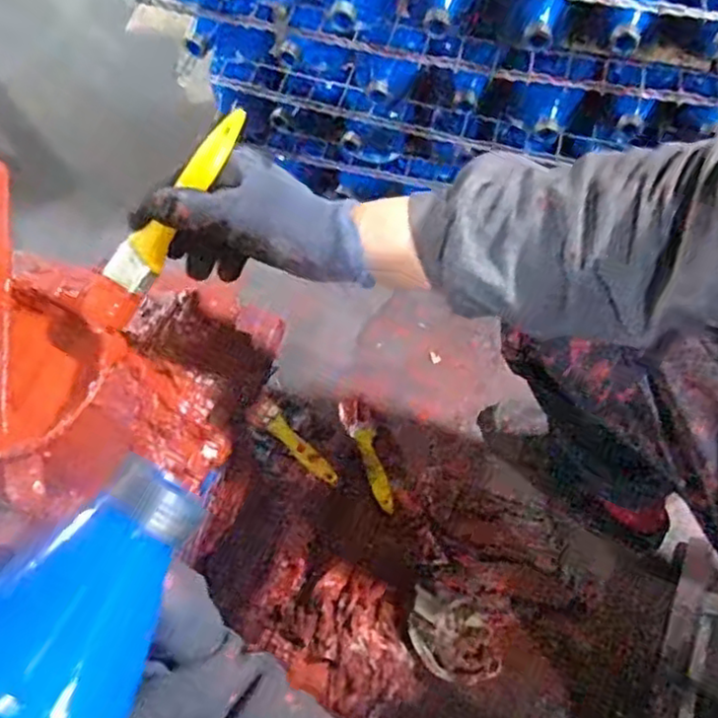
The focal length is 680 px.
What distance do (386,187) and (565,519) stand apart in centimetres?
46.5

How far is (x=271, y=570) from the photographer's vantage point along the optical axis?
29.21 inches

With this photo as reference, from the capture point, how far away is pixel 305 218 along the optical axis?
42.1 cm

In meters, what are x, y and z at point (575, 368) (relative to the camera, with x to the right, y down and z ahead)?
(0.162, 0.007, 0.504)

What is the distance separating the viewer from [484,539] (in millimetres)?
784

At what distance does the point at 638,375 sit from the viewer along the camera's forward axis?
1.580 ft

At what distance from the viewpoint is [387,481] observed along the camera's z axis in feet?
2.679

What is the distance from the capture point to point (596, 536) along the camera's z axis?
77.7cm

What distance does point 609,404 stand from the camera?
502 mm

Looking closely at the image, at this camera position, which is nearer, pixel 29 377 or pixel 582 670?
pixel 29 377

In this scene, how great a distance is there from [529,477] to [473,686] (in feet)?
0.808

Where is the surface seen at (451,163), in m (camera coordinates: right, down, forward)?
(0.116, -0.247, 0.850)

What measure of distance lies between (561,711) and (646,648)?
11.4cm

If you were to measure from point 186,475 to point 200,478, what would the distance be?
1.3 centimetres

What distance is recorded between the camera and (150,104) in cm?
116.3

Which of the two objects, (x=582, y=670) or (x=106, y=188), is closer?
(x=582, y=670)

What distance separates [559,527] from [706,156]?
1.716 ft

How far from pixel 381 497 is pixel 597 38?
1.785 ft

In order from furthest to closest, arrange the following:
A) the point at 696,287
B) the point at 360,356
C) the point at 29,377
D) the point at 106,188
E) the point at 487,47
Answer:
the point at 106,188 > the point at 360,356 > the point at 487,47 > the point at 29,377 > the point at 696,287

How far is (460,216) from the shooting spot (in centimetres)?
39.6

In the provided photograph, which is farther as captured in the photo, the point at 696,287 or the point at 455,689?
the point at 455,689

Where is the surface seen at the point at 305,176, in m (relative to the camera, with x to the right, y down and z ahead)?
(-0.069, -0.235, 0.867)

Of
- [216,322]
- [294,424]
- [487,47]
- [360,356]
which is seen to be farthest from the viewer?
[360,356]
